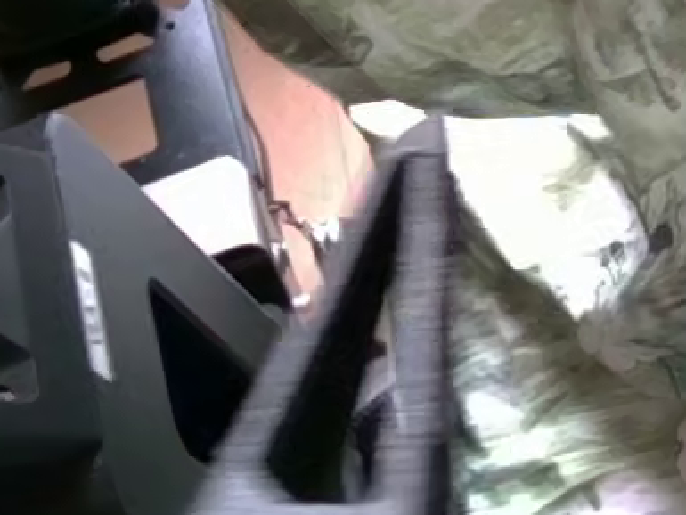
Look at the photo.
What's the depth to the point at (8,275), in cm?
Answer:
Roughly 32.1 centimeters.
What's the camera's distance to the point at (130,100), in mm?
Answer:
680 millimeters.
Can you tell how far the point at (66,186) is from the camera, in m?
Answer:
That's 0.352 meters.
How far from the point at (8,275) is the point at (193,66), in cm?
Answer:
It comes to 36.9 centimeters.
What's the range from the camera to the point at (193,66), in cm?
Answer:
That's 67.2 centimeters.
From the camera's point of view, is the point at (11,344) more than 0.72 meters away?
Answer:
nope
